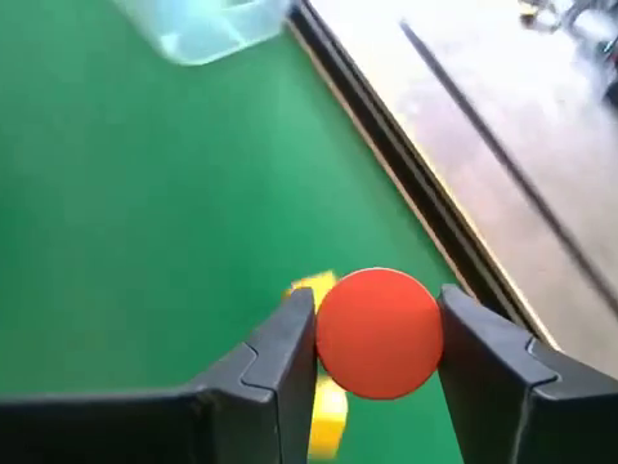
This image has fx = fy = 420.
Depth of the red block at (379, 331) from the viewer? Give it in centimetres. 9.1 cm
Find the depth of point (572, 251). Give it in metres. 1.610 m
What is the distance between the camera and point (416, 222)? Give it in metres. 0.349 m
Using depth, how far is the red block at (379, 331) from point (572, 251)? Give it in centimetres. 185.2 cm
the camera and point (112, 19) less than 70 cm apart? Yes
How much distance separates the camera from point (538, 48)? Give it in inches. 87.6 in
